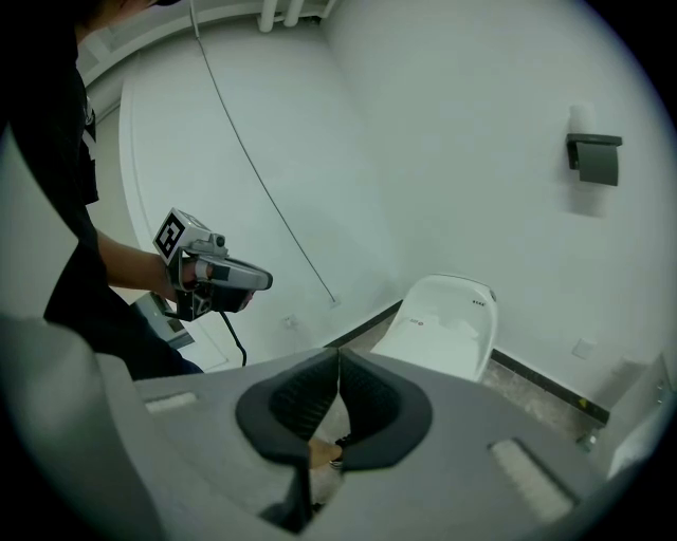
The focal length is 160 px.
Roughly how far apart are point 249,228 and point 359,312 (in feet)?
3.095

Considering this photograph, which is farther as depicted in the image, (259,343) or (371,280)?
(371,280)

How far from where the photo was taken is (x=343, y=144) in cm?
87.9

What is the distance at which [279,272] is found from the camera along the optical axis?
90.1 cm

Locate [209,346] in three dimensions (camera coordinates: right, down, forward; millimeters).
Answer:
(-815, 494, 778)

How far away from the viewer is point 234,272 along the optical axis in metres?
0.173

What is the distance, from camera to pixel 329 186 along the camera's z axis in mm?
914

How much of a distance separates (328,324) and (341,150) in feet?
3.881

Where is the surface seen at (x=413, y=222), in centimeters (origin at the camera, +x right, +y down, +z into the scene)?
(46.4, -28.7, 94.2)

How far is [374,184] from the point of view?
1.029m

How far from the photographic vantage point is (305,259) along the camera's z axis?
951 millimetres

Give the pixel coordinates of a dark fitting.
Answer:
(597, 157)

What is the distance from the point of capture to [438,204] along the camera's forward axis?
2.430ft

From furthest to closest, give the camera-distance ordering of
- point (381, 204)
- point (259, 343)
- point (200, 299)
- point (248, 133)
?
1. point (381, 204)
2. point (259, 343)
3. point (248, 133)
4. point (200, 299)

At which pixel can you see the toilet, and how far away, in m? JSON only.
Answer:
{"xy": [444, 323], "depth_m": 0.585}

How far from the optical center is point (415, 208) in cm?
88.3

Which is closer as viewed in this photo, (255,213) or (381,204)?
(255,213)

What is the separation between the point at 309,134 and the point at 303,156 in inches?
6.25

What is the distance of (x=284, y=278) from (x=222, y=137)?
0.894 metres
